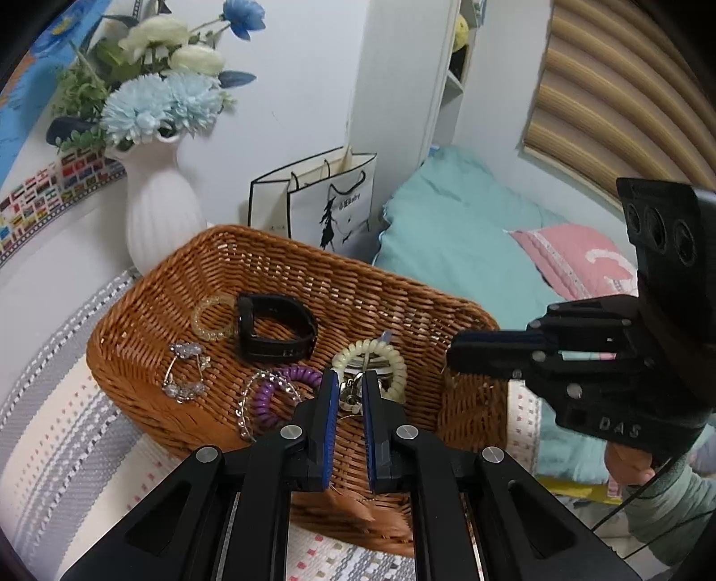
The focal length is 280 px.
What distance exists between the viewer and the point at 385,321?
23.4 centimetres

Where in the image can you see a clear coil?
[212,320]

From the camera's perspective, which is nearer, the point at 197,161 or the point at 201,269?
the point at 201,269

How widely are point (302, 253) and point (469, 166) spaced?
76.7cm

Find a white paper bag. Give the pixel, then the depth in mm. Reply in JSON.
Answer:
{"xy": [331, 201], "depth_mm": 497}

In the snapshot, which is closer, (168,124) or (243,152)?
(168,124)

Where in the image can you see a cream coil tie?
(372, 361)

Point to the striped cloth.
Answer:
[53,429]

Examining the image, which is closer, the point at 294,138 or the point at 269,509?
the point at 269,509

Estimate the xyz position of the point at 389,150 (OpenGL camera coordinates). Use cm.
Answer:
(9.8, 40.1, -63.2)

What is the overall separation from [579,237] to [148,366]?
847mm

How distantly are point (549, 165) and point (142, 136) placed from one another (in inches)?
54.70

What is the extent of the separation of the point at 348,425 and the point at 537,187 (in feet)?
4.387

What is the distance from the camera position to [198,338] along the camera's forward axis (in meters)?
0.213

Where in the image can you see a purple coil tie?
(286, 393)

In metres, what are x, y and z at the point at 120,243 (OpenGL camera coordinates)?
(-0.281, 0.075, -0.240)

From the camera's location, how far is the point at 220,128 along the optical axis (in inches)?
11.99

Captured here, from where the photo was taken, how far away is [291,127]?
43.7cm

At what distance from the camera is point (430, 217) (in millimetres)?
383

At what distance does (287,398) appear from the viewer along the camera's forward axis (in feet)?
0.588

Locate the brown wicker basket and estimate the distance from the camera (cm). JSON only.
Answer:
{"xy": [358, 285], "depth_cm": 23.1}

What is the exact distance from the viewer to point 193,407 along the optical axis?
0.165 m

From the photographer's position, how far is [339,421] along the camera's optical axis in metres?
0.180
